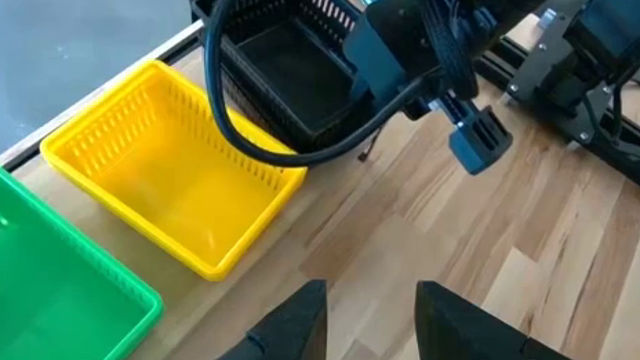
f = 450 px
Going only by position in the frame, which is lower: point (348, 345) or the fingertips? point (348, 345)
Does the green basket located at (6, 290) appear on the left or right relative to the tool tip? left
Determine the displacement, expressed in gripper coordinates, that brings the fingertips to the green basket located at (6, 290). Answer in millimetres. left 252 mm; down 99 mm; forward 188 mm
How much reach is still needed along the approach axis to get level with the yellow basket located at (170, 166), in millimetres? 281 mm
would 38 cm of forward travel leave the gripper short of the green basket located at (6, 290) no
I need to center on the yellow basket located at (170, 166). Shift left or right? left
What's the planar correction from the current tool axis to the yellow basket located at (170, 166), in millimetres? left 156 mm; down 28 mm
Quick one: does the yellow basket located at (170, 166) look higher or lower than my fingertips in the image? higher
